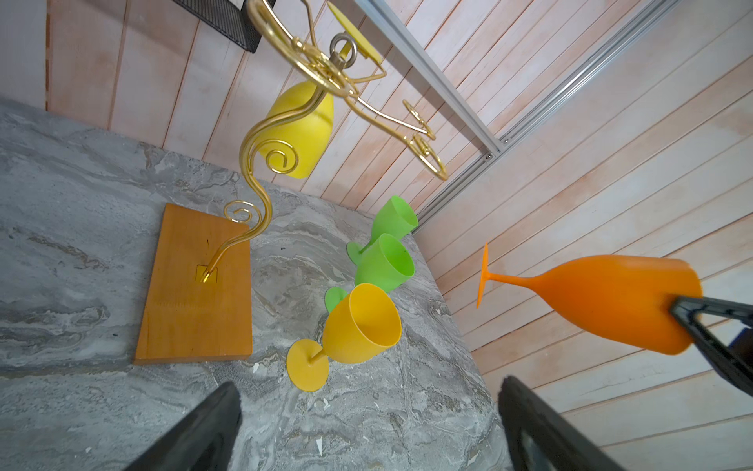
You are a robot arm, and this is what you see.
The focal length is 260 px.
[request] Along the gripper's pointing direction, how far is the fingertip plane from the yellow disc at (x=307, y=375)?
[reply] ~20.4 centimeters
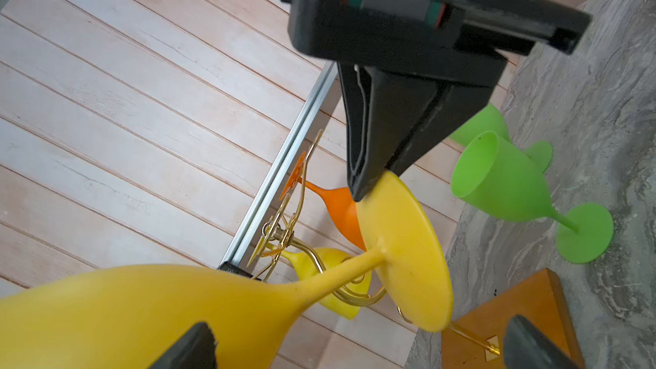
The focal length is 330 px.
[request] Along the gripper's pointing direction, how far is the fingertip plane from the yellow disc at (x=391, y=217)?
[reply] ~4.7 centimeters
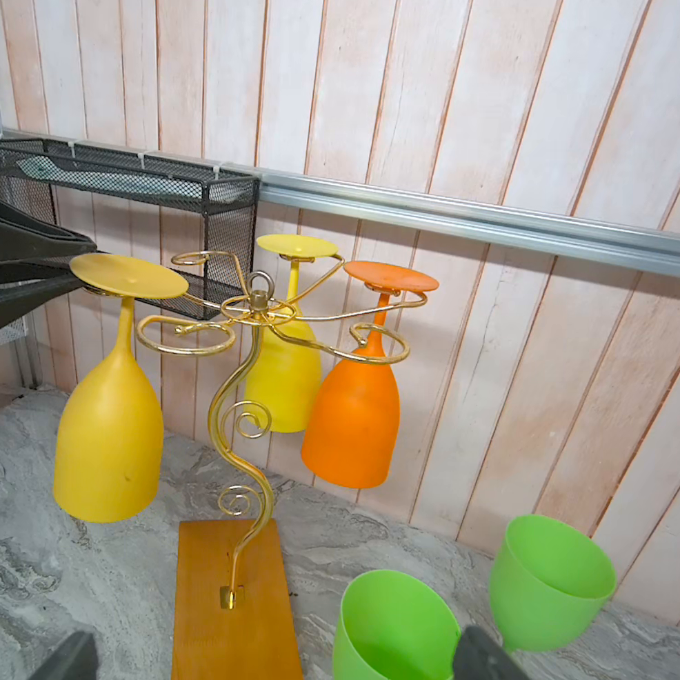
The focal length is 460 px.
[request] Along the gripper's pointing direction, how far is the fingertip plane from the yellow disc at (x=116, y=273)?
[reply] ~23.6 centimeters
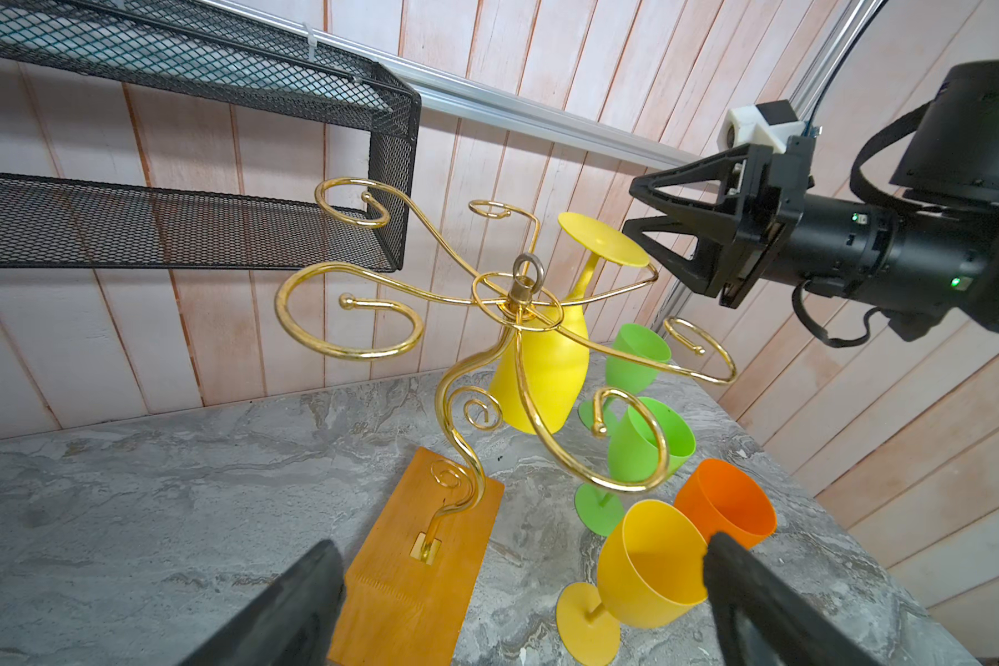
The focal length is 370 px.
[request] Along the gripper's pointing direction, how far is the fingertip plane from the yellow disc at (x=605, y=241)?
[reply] ~21.0 centimeters
